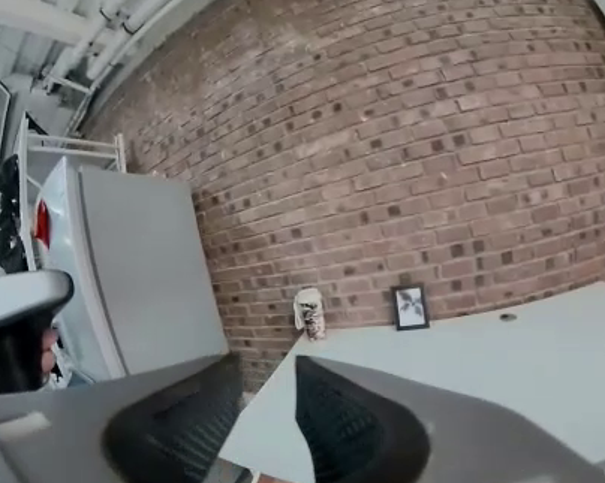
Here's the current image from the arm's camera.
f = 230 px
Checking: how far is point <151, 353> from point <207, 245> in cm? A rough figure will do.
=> About 54 cm
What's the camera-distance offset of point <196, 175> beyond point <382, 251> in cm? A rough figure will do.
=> About 20 cm
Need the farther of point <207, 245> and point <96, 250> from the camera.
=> Point <207, 245>
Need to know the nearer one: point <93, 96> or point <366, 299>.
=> Point <366, 299>
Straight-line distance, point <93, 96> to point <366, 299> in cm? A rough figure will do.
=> About 230 cm
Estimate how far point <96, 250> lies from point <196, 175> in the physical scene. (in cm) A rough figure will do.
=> About 59 cm
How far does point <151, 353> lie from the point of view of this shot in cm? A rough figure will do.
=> About 59 cm
